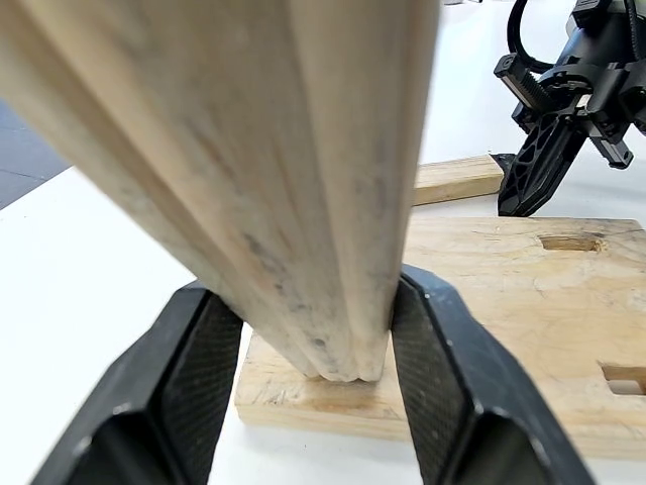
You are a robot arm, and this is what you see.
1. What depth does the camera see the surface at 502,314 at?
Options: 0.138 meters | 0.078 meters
0.138 meters
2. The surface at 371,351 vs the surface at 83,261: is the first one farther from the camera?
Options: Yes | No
No
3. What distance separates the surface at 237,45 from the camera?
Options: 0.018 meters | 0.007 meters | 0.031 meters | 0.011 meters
0.031 meters
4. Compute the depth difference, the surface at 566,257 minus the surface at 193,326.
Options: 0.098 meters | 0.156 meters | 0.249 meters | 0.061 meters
0.098 meters
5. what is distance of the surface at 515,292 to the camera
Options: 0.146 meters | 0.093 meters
0.146 meters
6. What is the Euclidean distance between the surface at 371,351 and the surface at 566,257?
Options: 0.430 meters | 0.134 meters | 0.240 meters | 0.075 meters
0.134 meters
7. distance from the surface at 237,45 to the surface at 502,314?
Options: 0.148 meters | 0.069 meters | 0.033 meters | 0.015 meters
0.148 meters
